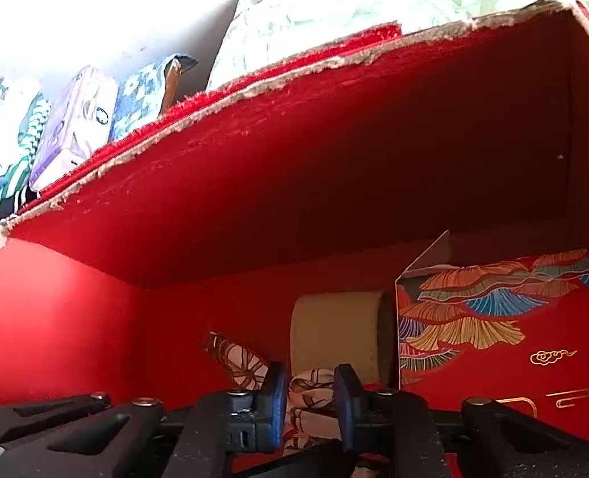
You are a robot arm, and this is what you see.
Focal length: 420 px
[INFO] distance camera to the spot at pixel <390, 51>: 0.109 m
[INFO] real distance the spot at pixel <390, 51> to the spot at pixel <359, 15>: 0.256 m
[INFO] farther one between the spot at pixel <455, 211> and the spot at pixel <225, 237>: the spot at pixel <225, 237>
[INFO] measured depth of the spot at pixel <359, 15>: 0.323 m
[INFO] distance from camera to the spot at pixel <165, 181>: 0.173 m
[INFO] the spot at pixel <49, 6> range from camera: 0.492 m
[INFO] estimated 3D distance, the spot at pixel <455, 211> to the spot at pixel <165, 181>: 0.129 m
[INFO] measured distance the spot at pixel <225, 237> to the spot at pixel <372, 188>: 0.087 m
